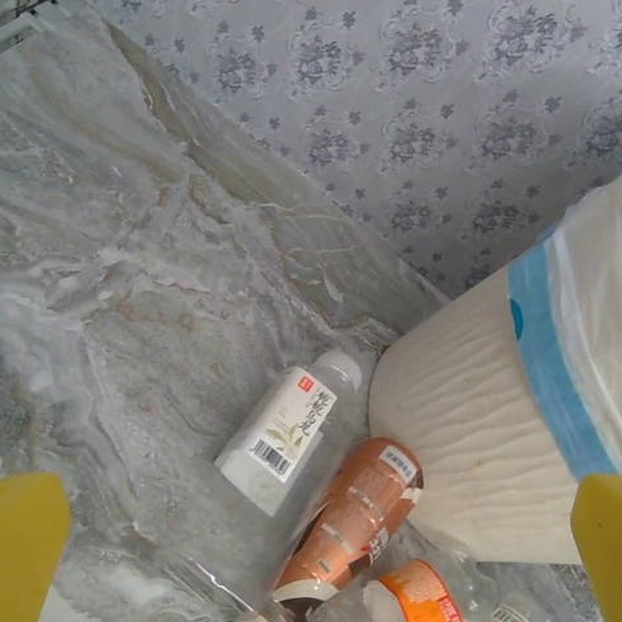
Would an arrow drawn from the gripper pointing away from the orange-brown labelled bottle at (376,486) aim to the left or right? Answer: left
Which side of the orange-brown labelled bottle at (376,486) is its far side from the gripper, left or right, as the camera sees it? Answer: right
